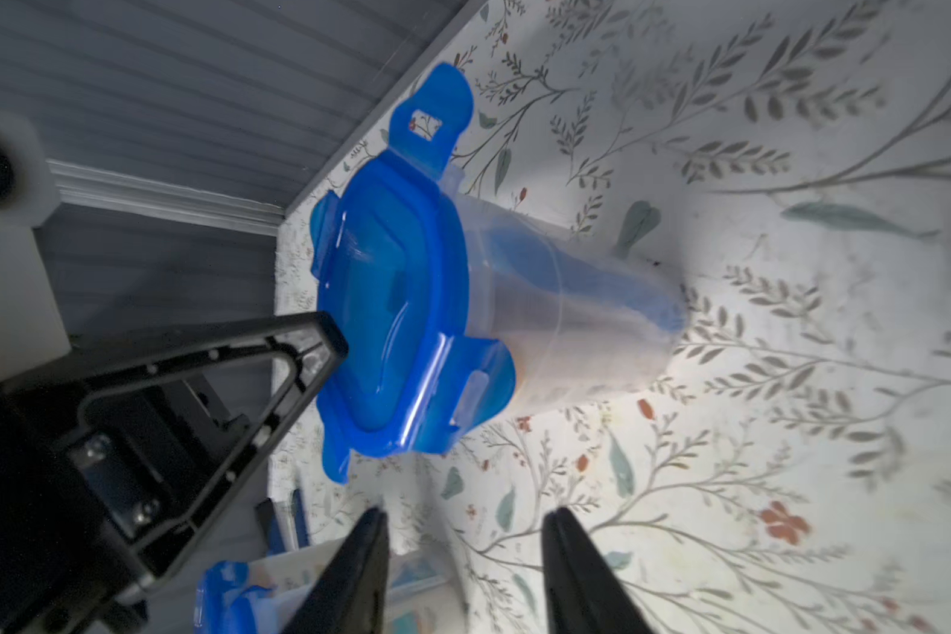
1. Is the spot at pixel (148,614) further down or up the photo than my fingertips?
down
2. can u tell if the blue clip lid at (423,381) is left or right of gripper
left
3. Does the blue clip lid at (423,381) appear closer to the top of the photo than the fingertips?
yes
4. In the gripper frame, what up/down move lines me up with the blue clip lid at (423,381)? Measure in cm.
2.6 up
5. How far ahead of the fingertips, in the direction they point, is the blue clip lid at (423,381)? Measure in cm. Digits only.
1.9
